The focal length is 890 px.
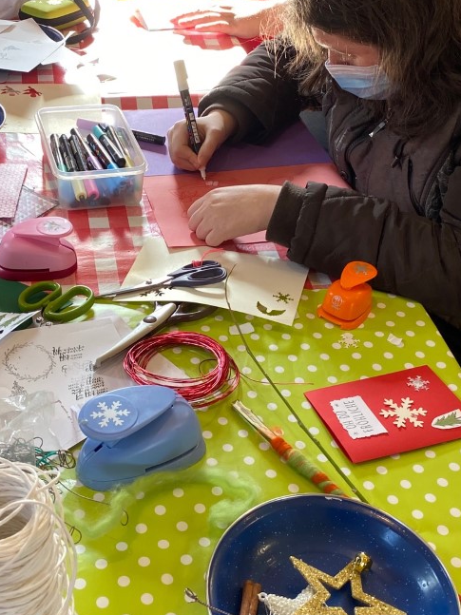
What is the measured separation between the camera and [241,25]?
1.91 meters

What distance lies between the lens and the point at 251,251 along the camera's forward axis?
4.12 ft

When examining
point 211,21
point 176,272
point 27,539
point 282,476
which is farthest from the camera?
point 211,21

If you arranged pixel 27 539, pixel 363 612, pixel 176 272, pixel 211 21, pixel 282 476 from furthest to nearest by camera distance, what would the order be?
pixel 211 21 > pixel 176 272 > pixel 282 476 > pixel 363 612 > pixel 27 539

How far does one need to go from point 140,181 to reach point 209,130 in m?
0.19

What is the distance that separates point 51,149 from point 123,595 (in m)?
0.75

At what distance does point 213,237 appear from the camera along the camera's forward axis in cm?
125

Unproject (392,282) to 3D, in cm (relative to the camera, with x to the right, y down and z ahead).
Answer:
(21, -3, 119)

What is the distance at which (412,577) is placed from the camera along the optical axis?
826 mm

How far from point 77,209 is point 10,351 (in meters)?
0.34

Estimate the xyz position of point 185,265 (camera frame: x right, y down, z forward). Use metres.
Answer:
(-0.06, -0.06, 1.20)

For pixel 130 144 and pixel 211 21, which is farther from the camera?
pixel 211 21

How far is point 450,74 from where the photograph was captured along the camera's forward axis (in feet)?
3.99

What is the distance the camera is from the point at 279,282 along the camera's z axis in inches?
47.0

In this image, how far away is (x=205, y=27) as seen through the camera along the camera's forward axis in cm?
194

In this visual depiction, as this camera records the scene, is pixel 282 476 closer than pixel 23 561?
No

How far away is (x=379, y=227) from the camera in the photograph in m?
1.20

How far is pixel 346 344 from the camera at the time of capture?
1.11 meters

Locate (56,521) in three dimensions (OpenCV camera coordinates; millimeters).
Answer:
(-128, 156, 656)

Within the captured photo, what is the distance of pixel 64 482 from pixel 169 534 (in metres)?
0.12

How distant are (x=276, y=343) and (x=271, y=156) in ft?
1.73

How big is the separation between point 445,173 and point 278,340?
378mm

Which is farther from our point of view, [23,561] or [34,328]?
[34,328]
